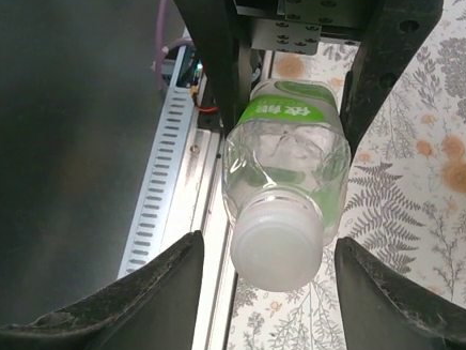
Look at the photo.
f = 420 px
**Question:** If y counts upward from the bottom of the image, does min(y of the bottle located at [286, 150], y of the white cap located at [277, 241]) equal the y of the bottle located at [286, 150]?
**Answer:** No

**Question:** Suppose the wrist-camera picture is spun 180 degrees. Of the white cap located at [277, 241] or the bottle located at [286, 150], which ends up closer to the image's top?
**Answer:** The white cap

